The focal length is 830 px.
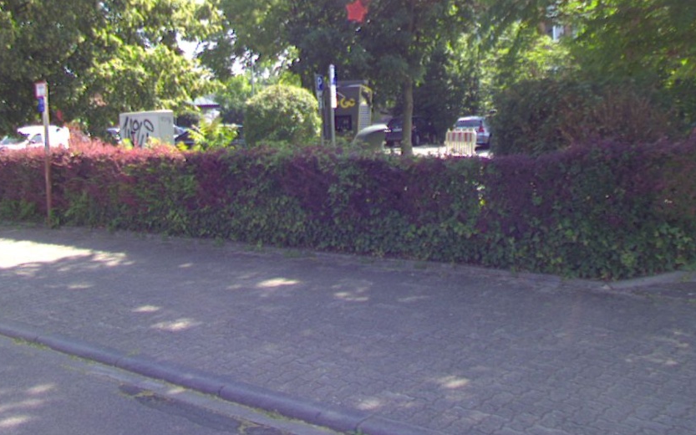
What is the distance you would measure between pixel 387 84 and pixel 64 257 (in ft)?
57.1

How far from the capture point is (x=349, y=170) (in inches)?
338

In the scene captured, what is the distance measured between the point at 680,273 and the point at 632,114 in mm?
1563

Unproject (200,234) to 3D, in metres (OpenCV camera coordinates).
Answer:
(-1.79, 0.20, 9.97)

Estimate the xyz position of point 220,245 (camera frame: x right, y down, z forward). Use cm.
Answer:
(-147, 31, 958)

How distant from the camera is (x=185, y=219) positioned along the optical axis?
9.99 meters

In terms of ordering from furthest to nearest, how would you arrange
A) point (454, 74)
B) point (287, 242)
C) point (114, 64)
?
point (454, 74) → point (114, 64) → point (287, 242)

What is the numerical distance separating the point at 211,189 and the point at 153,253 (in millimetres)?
983

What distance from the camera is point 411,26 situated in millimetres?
25093

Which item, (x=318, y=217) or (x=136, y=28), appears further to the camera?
(x=136, y=28)

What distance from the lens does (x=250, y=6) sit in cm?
2614

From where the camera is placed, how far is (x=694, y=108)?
7.74 metres

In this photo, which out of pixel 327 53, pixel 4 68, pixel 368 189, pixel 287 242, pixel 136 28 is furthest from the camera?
pixel 327 53

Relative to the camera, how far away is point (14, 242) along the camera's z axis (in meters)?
10.9

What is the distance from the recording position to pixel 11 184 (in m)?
12.2

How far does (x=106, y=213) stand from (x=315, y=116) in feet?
24.3

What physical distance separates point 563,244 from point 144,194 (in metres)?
5.38

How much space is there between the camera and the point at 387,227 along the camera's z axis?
27.4ft

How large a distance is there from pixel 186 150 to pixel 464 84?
35008 mm

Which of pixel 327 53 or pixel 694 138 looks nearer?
pixel 694 138

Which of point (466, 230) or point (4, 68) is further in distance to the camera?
point (4, 68)

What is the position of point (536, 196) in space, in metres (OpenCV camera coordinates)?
(1.62, -0.19, 7.35)

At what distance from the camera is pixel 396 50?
2545cm
